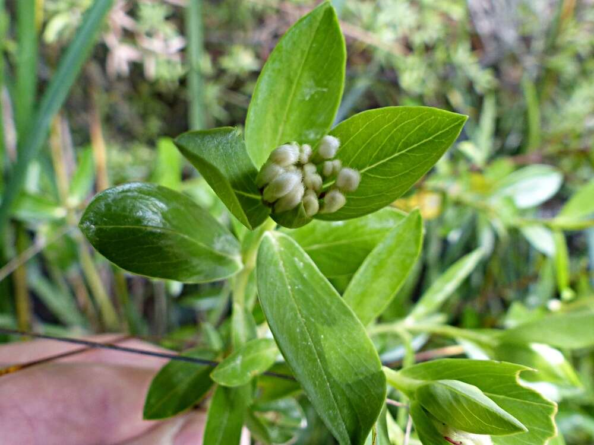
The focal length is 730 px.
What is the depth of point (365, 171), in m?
0.137
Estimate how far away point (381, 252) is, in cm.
16.0
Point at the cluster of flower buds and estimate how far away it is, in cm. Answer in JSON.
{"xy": [306, 177], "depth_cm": 13.3}
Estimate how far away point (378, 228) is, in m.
0.165
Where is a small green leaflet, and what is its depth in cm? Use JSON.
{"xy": [160, 234], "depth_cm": 14.1}
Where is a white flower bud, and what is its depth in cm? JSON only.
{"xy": [281, 186], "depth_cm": 12.8}
